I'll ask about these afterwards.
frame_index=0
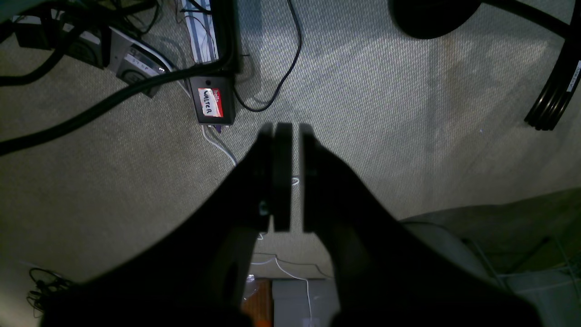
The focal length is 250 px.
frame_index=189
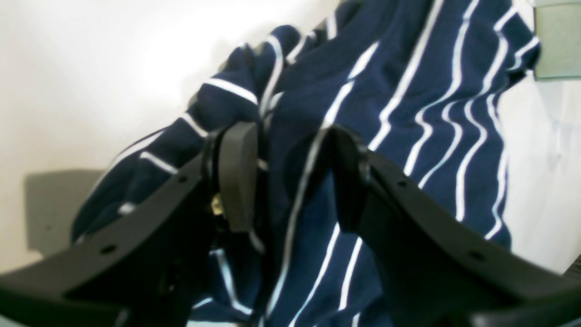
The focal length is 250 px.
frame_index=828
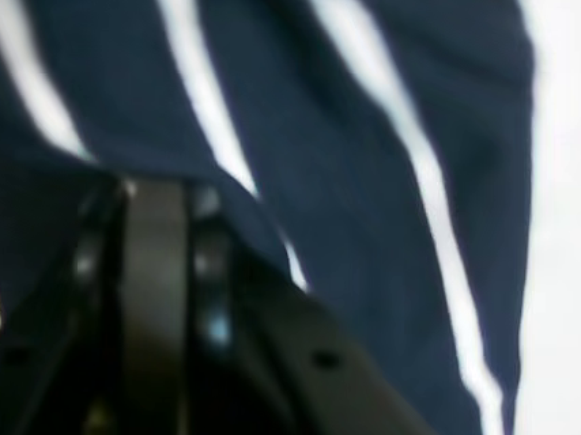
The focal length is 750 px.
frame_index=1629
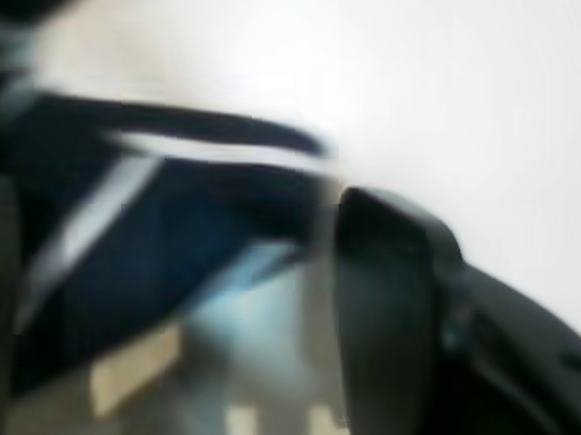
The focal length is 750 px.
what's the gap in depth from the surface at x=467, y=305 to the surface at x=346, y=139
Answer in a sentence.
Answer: The surface at x=346, y=139 sits 5.9 centimeters further back.
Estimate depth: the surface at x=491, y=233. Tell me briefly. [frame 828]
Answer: Maybe 13.3 centimeters.
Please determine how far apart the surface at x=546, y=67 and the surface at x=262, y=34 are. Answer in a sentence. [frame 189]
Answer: They're about 42.7 centimeters apart.
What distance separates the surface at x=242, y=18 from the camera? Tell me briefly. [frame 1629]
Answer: Close to 13.9 centimeters.
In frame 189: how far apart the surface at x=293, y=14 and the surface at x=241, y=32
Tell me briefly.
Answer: Best guess: 3.8 centimeters.
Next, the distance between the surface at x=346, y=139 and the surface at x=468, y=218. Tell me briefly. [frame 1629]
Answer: Looks like 2.9 centimeters.
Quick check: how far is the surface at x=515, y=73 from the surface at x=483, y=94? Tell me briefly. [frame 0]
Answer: approx 8.4 centimeters
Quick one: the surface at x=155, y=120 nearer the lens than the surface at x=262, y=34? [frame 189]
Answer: yes
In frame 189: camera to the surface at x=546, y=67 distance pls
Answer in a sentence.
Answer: The camera is 34.3 centimeters from the surface at x=546, y=67.
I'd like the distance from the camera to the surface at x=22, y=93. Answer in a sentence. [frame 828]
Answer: It's 11.6 centimeters away.
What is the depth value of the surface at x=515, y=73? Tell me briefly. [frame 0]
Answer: 64.8 centimeters.
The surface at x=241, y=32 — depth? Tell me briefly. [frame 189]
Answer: Maybe 14.3 centimeters.
